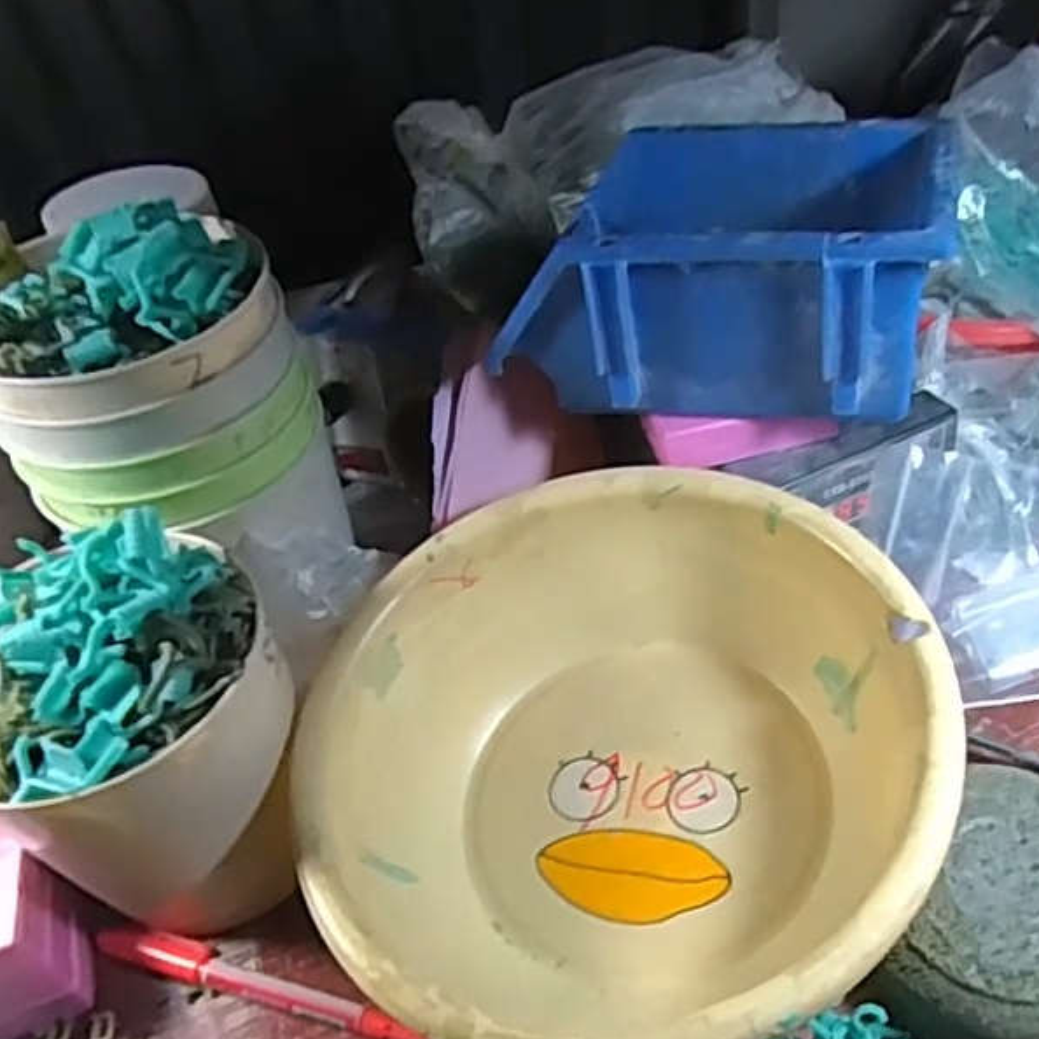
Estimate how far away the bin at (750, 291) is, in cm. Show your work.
Endpoints: (488, 351), (917, 365)
Physical size ≈ 17.6 cm
Size in the image = √((917 - 488)² + (365 - 351)²) = 429 px
Focal length ≈ 990 px
Distance = focal length × physical size / size in the image = 990 × 17.6 / 429 = 40.6 cm
